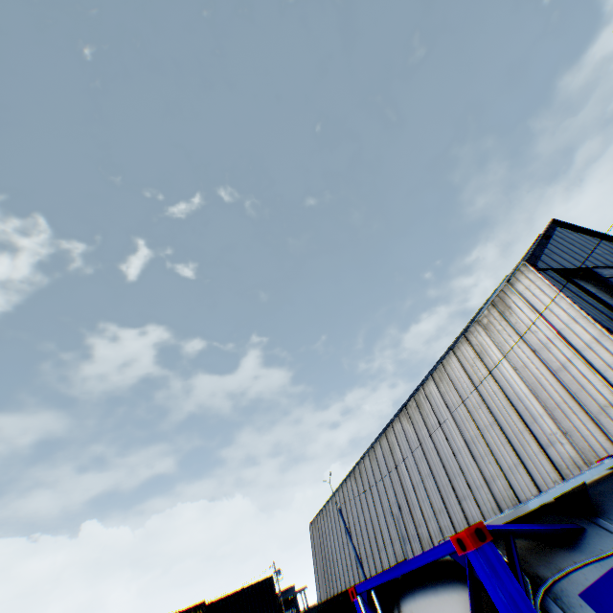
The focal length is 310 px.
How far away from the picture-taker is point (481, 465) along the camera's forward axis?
17.7m

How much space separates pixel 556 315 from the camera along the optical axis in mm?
14422

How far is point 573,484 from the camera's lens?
3.21m

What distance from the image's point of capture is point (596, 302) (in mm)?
15367

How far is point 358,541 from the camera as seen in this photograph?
102 ft

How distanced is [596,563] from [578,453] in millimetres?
14220

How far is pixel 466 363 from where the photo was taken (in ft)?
63.8

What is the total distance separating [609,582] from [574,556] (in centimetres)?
25

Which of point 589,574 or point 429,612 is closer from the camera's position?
point 589,574

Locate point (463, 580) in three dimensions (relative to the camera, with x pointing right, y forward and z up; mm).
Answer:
(1453, 2844, -2546)

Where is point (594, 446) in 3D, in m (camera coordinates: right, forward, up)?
(11.77, 12.54, -5.74)

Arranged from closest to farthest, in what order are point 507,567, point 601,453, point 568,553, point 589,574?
1. point 507,567
2. point 589,574
3. point 568,553
4. point 601,453

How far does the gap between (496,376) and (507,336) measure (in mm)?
2369

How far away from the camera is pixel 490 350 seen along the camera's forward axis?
58.4 feet

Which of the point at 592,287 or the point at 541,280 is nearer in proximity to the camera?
the point at 541,280

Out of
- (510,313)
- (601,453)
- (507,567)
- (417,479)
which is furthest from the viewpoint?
(417,479)

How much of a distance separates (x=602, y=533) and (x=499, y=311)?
1660 cm

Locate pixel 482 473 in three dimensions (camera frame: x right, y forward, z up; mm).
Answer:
(10098, 17609, -9603)

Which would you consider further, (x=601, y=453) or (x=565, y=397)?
(x=565, y=397)

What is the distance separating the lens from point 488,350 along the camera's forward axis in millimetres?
18000

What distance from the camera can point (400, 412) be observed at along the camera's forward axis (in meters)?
26.0

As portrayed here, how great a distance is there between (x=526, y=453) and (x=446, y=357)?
7.19 metres

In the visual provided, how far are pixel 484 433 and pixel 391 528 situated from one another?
1425 centimetres
